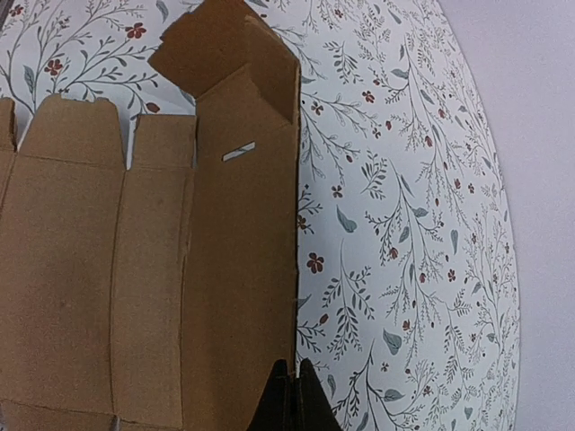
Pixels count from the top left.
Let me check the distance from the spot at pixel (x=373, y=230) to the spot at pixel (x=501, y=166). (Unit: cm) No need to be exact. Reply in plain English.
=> Looks like 37 cm.
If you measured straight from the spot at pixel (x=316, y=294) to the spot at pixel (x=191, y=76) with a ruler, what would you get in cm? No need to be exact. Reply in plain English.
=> Looks like 19 cm.
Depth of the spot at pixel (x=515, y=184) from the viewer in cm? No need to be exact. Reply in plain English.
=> It's about 44 cm away.
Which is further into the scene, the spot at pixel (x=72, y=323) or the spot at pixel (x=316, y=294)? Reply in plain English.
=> The spot at pixel (x=316, y=294) is more distant.
